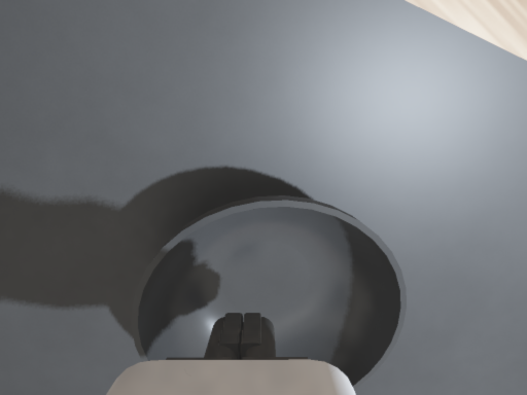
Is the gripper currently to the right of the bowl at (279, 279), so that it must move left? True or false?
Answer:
false
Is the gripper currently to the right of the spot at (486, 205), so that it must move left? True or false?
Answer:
false
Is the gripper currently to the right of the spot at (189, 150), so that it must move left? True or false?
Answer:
true
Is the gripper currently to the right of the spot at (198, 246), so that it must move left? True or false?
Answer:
true
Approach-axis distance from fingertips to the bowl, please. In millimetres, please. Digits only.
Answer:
42
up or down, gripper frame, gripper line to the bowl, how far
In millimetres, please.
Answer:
13 up
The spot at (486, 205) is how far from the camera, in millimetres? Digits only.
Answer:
206
